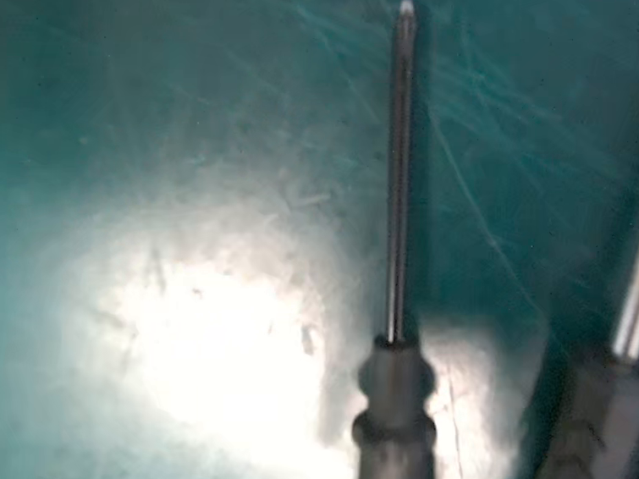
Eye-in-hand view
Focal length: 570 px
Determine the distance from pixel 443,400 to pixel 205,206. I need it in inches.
around 2.1 inches
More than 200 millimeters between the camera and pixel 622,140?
nope
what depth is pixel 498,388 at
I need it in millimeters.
around 98 millimeters
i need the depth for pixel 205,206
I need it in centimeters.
around 9.9 centimeters
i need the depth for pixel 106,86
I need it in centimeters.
around 9.7 centimeters
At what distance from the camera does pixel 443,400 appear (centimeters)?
around 10.1 centimeters
